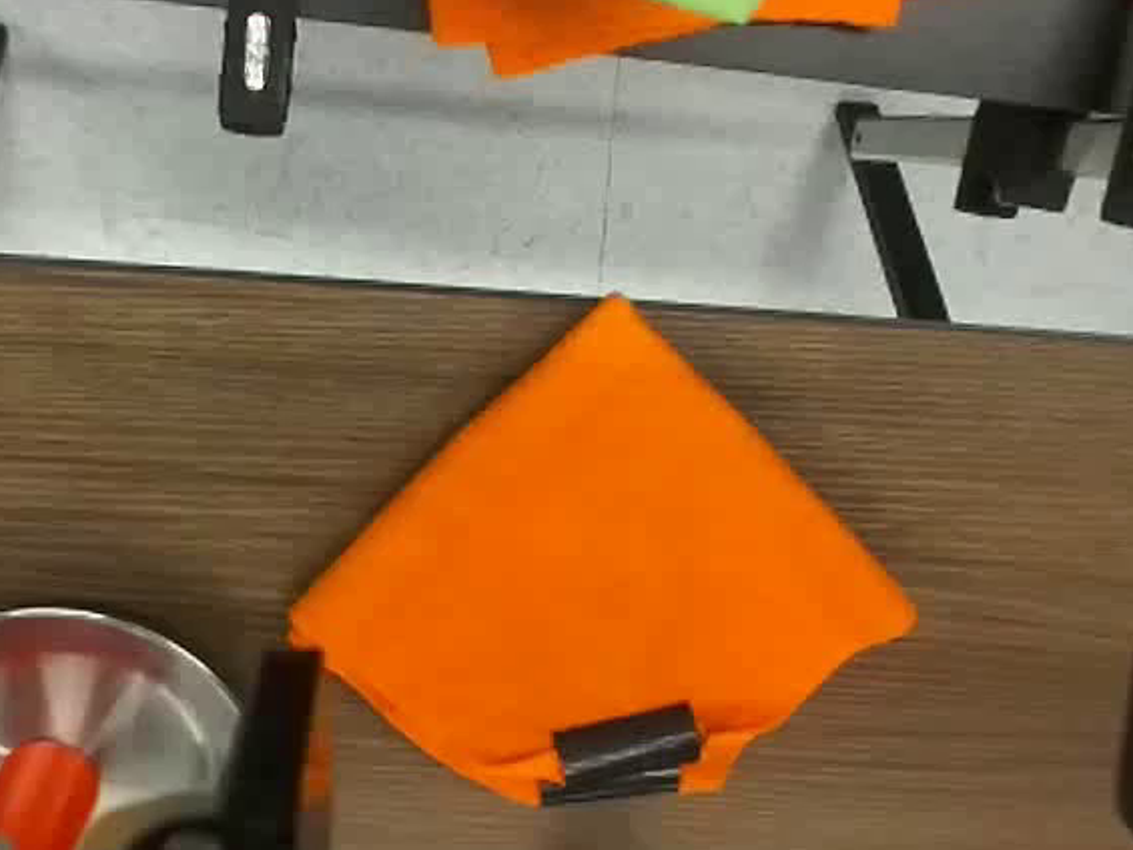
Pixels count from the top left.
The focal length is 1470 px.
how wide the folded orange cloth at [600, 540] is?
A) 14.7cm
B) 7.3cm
A
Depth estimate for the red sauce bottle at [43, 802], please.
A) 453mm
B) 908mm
A
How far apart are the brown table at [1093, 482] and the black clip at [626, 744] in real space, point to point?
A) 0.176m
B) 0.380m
A
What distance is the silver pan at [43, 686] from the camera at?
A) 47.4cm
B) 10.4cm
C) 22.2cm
A
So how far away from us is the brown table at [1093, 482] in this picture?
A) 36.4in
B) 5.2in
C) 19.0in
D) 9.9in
C
